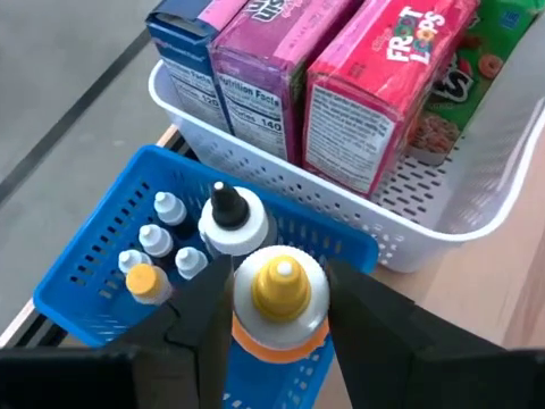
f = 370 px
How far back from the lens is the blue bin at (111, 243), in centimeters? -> In this image, the depth of the blue bin at (111, 243) is roughly 21.7 centimeters.
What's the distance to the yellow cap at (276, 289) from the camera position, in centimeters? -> Seen from the camera, the yellow cap at (276, 289) lies at a depth of 8.8 centimeters.
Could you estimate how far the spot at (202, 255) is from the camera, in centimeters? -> From the viewpoint of this photo, the spot at (202, 255) is 21.2 centimeters away.
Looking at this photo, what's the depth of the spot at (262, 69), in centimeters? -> The depth of the spot at (262, 69) is 15.2 centimeters.
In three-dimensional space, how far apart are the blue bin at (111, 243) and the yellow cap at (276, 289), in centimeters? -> Measured point to point, the blue bin at (111, 243) and the yellow cap at (276, 289) are 16.2 centimeters apart.
